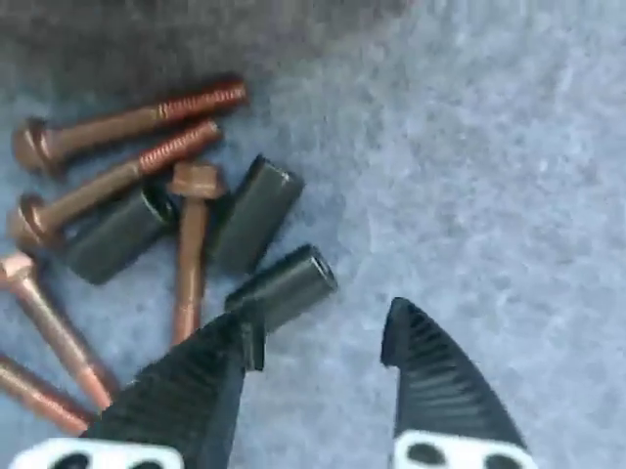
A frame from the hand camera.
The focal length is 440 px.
> Please report the distance between the lens and point x=59, y=218. Report lengths in millimetres. No need to be exact. Number only.
148
> how far point x=59, y=218 from point x=319, y=240
Report lengths in millimetres. No need to be exact. Number only.
88
> need distance point x=203, y=187 to point x=370, y=144
Report lengths in millimetres. No need to be exact. Number only.
57
> Please estimate how far point x=298, y=365 lies from point x=570, y=215. Report lengths in millimetres. No need to be exact. Number only.
108
